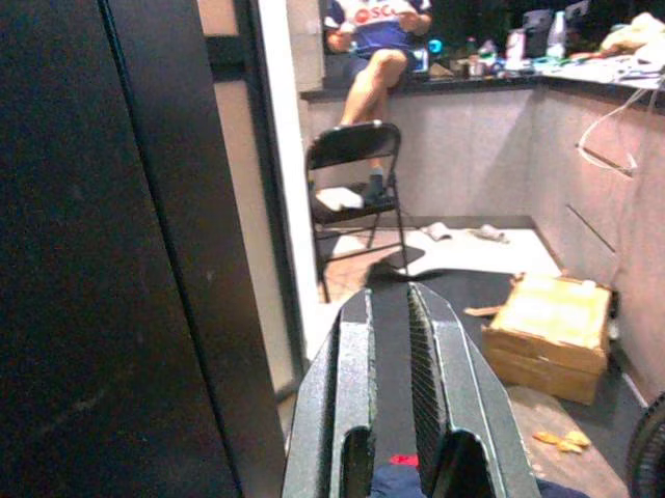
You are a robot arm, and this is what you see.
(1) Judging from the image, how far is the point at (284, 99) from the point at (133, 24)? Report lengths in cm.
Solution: 89.1 cm
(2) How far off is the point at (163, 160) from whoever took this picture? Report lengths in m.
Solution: Maybe 0.230 m.
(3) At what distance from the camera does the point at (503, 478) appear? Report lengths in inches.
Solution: The camera is 2.5 in from the point at (503, 478).
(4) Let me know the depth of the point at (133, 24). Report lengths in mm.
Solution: Estimated at 202 mm.
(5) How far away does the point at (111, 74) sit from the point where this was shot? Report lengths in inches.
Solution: Close to 7.5 in.
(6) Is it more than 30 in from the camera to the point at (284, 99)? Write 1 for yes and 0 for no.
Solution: 1
